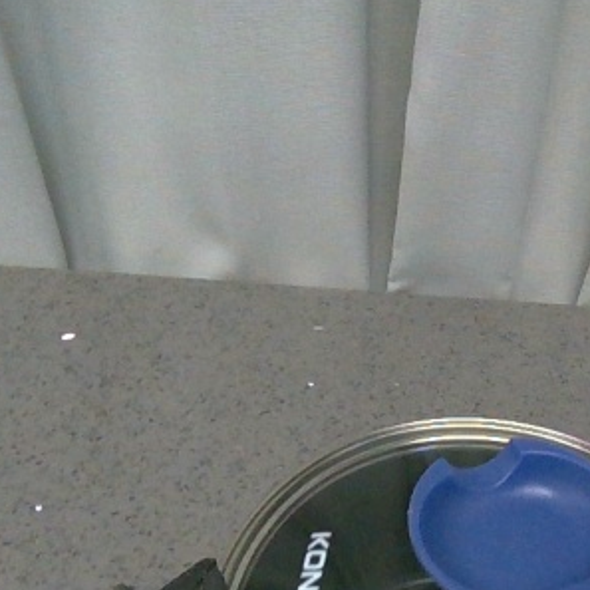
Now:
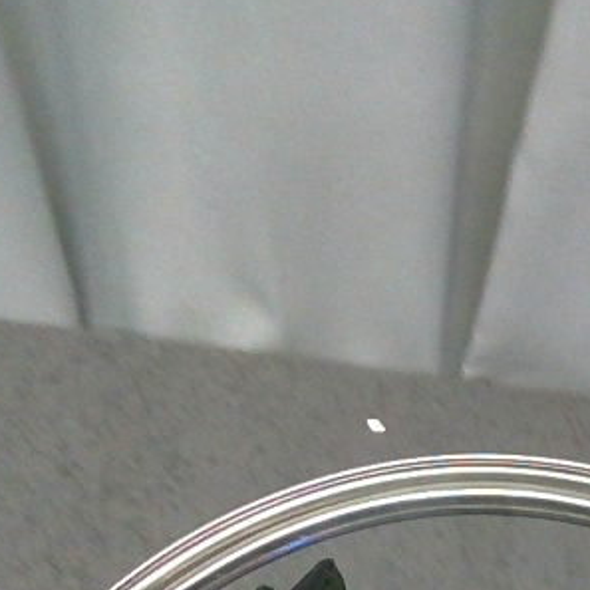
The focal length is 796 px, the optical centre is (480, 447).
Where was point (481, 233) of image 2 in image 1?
[390, 165]
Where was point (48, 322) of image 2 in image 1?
[41, 265]
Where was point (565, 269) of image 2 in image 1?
[458, 188]
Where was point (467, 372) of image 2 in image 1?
[392, 286]
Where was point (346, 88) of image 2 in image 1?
[273, 49]
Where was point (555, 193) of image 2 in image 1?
[441, 124]
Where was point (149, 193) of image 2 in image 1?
[121, 148]
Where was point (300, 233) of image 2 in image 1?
[246, 172]
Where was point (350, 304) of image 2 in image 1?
[290, 232]
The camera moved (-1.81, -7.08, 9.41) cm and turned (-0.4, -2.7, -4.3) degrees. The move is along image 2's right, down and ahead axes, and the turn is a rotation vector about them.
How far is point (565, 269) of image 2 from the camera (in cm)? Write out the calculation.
In image 1: (458, 188)
Lens distortion: small
Without the rotation = (458, 188) rotated by (0.4, 2.7, 4.3) degrees = (515, 182)
Shift in y = 182 - 269 = -87 px
Pixels from centre = 182 - 447 = -265 px
Depth = (focal length × move down - pixels from centre × move ahead) / shift = (796 × (-7.08) - (-265) × 9.41) / (-87) = (-5635.68 - (-2493.65)) / (-87) = -3142.03 / (-87) = 36.1 cm
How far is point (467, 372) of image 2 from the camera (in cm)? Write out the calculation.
In image 1: (392, 286)
Lens distortion: small
Without the rotation = (392, 286) rotated by (0.4, 2.7, 4.3) degrees = (442, 276)
Shift in y = 276 - 372 = -96 px
Pixels from centre = 276 - 447 = -171 px
Depth = (focal length × move down - pixels from centre × move ahead) / shift = (796 × (-7.08) - (-171) × 9.41) / (-96) = (-5635.68 - (-1609.11)) / (-96) = -4026.57 / (-96) = 41.9 cm
